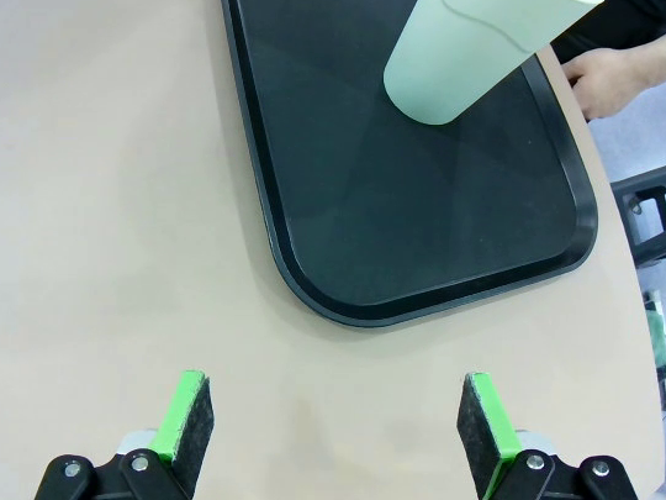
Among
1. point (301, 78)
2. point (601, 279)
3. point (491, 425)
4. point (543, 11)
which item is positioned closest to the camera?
point (491, 425)

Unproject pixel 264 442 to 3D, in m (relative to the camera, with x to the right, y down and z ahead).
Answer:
(-0.041, 0.114, 0.246)

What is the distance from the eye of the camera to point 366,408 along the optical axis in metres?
0.264

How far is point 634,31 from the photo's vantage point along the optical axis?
0.409 metres

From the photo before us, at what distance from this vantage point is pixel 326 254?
0.277 metres

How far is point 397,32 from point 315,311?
0.766ft

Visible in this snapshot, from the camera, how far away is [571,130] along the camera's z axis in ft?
1.177

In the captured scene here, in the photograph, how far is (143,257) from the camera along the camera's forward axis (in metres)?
0.255

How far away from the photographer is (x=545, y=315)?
30.8 cm

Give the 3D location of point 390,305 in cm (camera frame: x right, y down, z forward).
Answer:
(3.6, 3.5, 27.6)

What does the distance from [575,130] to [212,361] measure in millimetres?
361

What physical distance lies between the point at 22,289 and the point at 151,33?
0.668ft

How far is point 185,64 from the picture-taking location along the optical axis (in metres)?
0.290

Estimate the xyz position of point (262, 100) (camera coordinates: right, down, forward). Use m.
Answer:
(-0.049, -0.102, 0.292)

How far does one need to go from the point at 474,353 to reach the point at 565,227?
0.133m

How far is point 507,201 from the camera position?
31.8 centimetres

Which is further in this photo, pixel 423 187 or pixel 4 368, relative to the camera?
pixel 423 187

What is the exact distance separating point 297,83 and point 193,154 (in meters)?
0.090

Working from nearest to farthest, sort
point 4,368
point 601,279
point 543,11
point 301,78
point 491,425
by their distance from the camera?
point 491,425 < point 543,11 < point 4,368 < point 301,78 < point 601,279

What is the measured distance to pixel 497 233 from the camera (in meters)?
0.309

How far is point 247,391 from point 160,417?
55 millimetres

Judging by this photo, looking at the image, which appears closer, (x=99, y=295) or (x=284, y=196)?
(x=99, y=295)

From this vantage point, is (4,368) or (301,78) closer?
(4,368)
